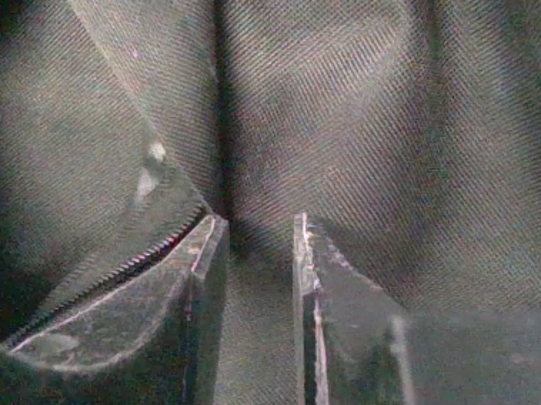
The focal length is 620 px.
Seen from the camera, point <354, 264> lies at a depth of 0.149 metres.
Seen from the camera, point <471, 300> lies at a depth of 0.147 metres.
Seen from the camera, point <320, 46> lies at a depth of 0.144 metres.
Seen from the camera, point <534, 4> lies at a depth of 0.125 metres.
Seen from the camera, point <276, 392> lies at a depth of 0.159 metres.
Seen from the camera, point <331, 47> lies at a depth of 0.143 metres.
